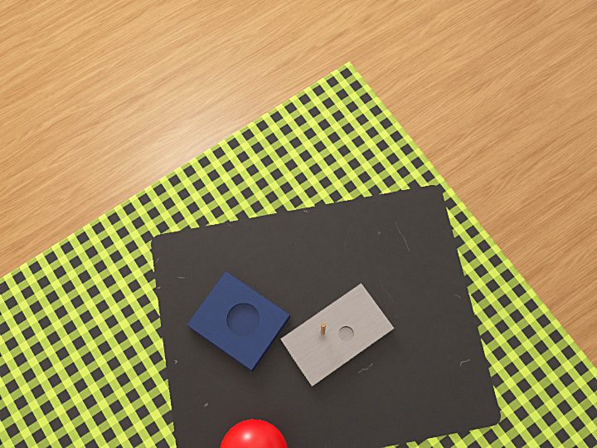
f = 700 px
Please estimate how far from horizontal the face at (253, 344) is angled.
0°.
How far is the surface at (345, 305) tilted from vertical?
90°.
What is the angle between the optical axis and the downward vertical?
18°.
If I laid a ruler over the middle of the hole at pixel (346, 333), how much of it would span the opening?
1.4 centimeters.
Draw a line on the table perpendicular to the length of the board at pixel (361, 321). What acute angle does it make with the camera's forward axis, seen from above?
34°.
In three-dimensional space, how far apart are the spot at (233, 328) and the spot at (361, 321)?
11.6 centimeters.
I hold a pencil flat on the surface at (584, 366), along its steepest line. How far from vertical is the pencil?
90°.
